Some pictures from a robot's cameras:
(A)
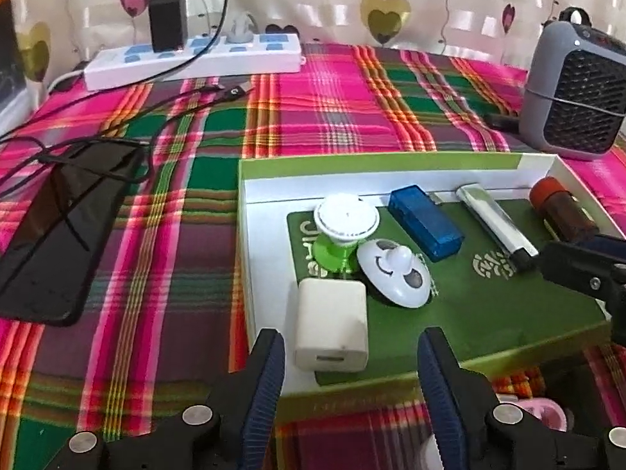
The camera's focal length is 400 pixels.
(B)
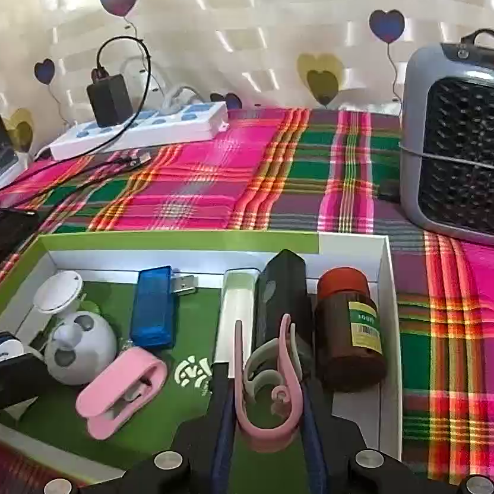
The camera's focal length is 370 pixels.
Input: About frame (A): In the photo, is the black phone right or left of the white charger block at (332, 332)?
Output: Left.
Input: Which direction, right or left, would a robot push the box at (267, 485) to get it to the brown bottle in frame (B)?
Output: Right.
